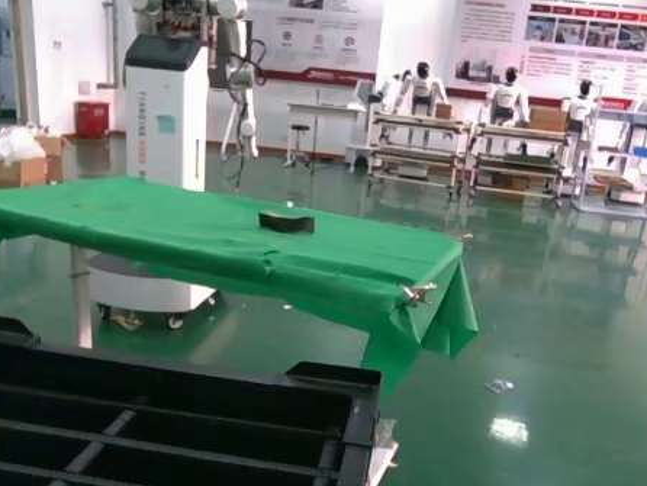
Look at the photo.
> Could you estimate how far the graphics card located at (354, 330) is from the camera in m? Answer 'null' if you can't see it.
null
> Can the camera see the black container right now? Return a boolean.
True
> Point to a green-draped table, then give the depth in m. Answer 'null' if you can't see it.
(225, 248), 0.86 m
